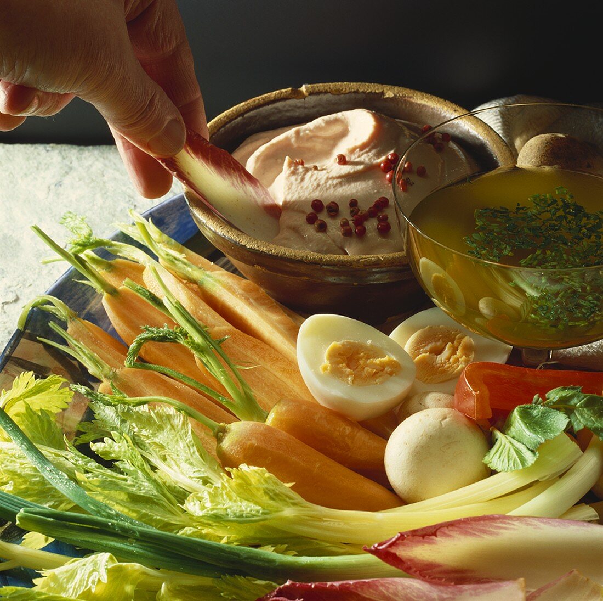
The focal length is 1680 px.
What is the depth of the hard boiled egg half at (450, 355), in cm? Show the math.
Opposite edges: (400, 346), (510, 346)
Real size ≈ 4.7 cm
Size in the image = 510 − 400 = 110 px
Depth = focal length × real size / size in the image = 1680 × 4.7 / 110 = 71.8 cm
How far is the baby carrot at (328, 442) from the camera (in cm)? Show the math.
Opposite edges: (269, 413), (387, 478)
Real size ≈ 5.5 cm
Size in the image = √((387 − 269)² + (478 − 413)²) = 135 px
Depth = focal length × real size / size in the image = 1680 × 5.5 / 135 = 68.4 cm
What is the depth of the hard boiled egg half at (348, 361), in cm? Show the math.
Opposite edges: (298, 366), (415, 367)
Real size ≈ 4.8 cm
Size in the image = √((415 − 298)² + (367 − 366)²) = 117 px
Depth = focal length × real size / size in the image = 1680 × 4.8 / 117 = 68.9 cm
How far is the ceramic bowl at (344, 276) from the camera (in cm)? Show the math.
Opposite edges: (211, 142), (503, 142)
Real size ≈ 13.1 cm
Size in the image = 503 − 211 = 292 px
Depth = focal length × real size / size in the image = 1680 × 13.1 / 292 = 75.4 cm
